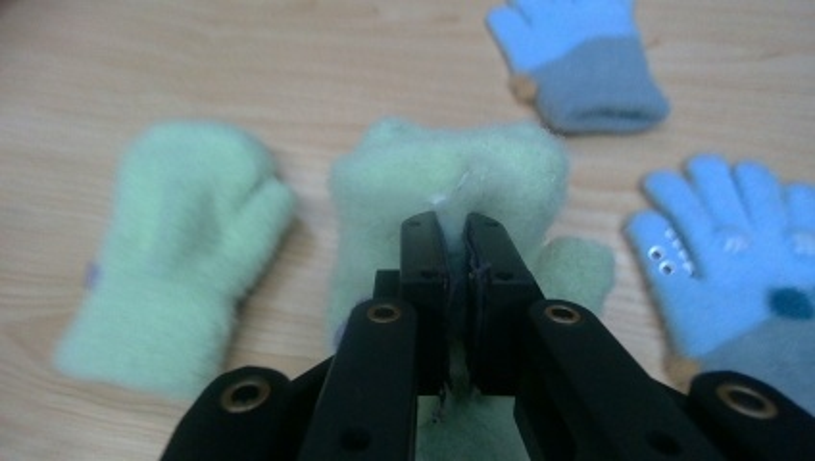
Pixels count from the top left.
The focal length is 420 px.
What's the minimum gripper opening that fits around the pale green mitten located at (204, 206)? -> 6.1cm
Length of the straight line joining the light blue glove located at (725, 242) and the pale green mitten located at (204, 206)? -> 20.7cm
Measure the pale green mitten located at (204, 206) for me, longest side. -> 10.6cm
